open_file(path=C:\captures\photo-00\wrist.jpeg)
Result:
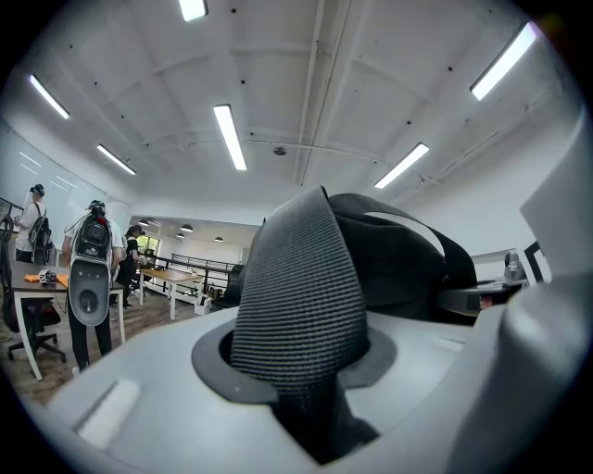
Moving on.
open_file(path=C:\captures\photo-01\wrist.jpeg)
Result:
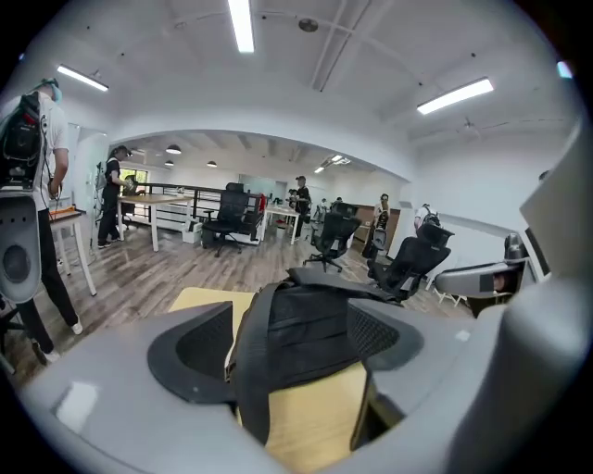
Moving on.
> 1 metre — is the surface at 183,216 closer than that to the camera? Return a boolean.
False
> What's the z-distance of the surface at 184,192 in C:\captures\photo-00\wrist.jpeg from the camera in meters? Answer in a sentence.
From the lens, the surface at 184,192 in C:\captures\photo-00\wrist.jpeg is about 3.45 metres away.
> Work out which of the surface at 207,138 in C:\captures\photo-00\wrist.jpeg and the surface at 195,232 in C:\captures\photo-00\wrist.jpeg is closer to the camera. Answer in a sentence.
Depth-wise, of the surface at 207,138 in C:\captures\photo-00\wrist.jpeg and the surface at 195,232 in C:\captures\photo-00\wrist.jpeg, the nearer is the surface at 207,138 in C:\captures\photo-00\wrist.jpeg.
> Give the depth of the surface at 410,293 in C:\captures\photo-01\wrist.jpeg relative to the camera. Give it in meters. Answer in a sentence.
The surface at 410,293 in C:\captures\photo-01\wrist.jpeg is at a depth of 1.15 metres.
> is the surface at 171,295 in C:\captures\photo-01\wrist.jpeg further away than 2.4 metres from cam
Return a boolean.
False
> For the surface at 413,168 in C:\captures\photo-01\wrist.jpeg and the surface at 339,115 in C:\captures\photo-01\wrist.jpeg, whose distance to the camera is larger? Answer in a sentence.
Of the pair the surface at 413,168 in C:\captures\photo-01\wrist.jpeg and the surface at 339,115 in C:\captures\photo-01\wrist.jpeg, the one farther out is the surface at 413,168 in C:\captures\photo-01\wrist.jpeg.
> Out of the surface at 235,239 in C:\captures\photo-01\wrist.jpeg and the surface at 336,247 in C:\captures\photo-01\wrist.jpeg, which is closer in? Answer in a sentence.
In the comparison between the surface at 235,239 in C:\captures\photo-01\wrist.jpeg and the surface at 336,247 in C:\captures\photo-01\wrist.jpeg, the closer to the camera is the surface at 336,247 in C:\captures\photo-01\wrist.jpeg.
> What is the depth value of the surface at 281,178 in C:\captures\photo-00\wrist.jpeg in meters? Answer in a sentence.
From the lens, the surface at 281,178 in C:\captures\photo-00\wrist.jpeg is about 3.83 metres away.
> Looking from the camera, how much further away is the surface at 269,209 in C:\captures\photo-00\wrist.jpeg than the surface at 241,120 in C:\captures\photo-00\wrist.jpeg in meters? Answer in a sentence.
Relative to the surface at 241,120 in C:\captures\photo-00\wrist.jpeg, the surface at 269,209 in C:\captures\photo-00\wrist.jpeg is further back by 1.49 metres.
